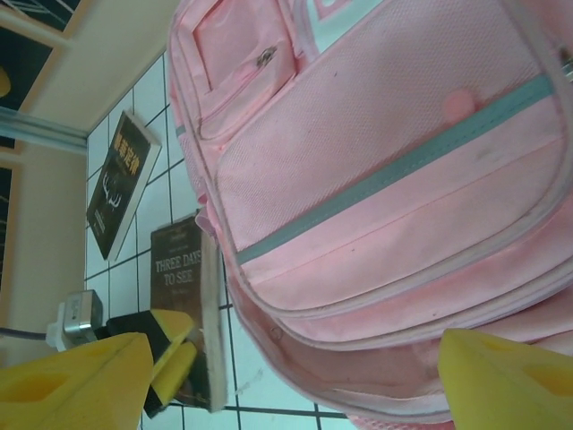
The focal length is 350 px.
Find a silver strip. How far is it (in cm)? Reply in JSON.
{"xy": [403, 165], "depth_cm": 17.7}
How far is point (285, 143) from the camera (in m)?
0.232
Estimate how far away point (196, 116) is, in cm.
32.9
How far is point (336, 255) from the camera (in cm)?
19.9
